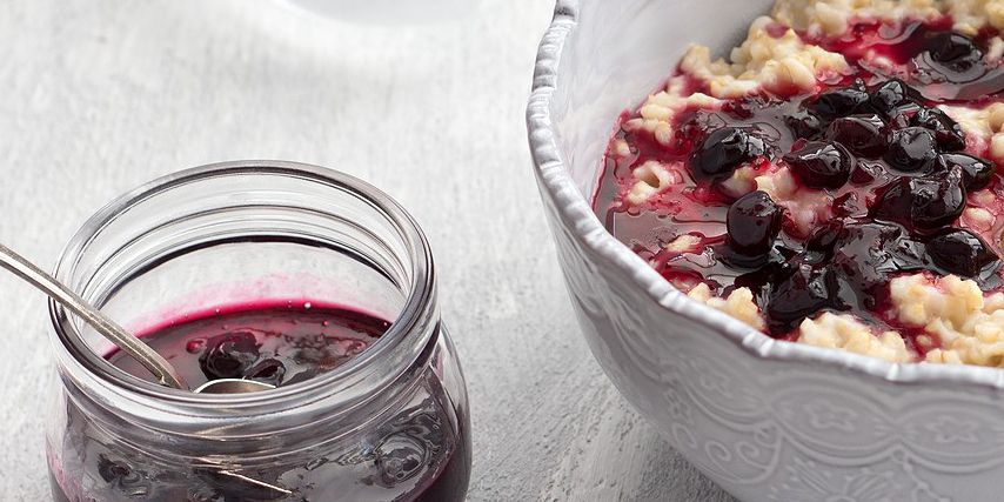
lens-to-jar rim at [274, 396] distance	30cm
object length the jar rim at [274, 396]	6cm
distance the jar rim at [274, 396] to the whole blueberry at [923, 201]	10cm
